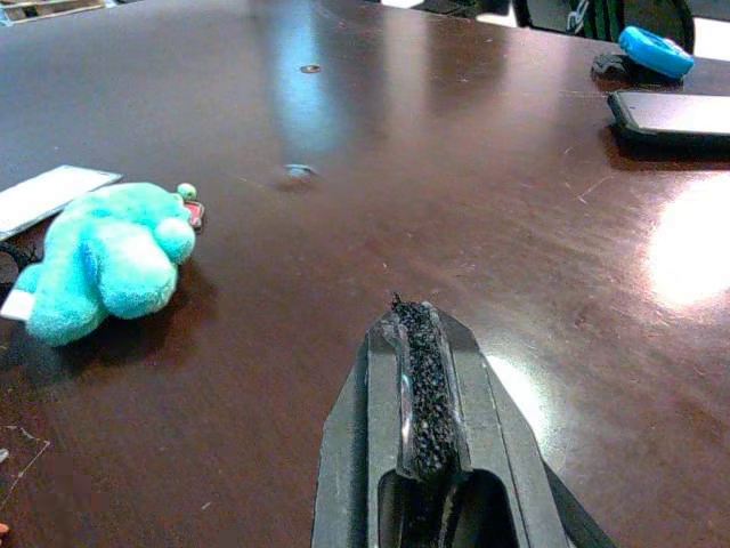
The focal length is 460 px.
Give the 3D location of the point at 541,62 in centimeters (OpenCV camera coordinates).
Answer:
(17.7, -20.6, 46.7)

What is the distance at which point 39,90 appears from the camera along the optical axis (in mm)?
496

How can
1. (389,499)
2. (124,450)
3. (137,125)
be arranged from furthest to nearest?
(137,125), (124,450), (389,499)

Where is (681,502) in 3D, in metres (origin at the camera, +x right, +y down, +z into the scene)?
(0.099, 0.074, 0.145)

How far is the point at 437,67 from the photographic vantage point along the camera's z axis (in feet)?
1.570

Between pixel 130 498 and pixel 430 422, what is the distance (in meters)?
0.136

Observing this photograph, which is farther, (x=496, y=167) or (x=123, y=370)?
(x=496, y=167)

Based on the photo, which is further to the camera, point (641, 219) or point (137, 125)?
point (137, 125)

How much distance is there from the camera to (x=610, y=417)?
0.552ft

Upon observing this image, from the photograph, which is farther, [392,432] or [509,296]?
[509,296]

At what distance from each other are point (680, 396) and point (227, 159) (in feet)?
1.015

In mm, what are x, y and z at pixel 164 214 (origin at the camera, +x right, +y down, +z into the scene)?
(-103, -27, 238)

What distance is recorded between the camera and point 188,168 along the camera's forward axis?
34.1 centimetres

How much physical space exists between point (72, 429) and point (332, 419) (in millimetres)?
158

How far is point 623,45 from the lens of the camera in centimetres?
40.4

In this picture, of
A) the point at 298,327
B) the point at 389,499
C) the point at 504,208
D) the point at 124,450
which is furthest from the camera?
the point at 504,208

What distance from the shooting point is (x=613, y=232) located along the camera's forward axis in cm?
25.1

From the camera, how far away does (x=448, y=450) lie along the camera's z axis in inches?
2.65

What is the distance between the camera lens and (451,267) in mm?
237

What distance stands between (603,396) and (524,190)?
0.491 feet

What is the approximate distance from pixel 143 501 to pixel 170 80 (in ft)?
1.511

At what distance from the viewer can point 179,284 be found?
0.241 metres

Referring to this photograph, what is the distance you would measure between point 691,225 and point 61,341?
316 mm
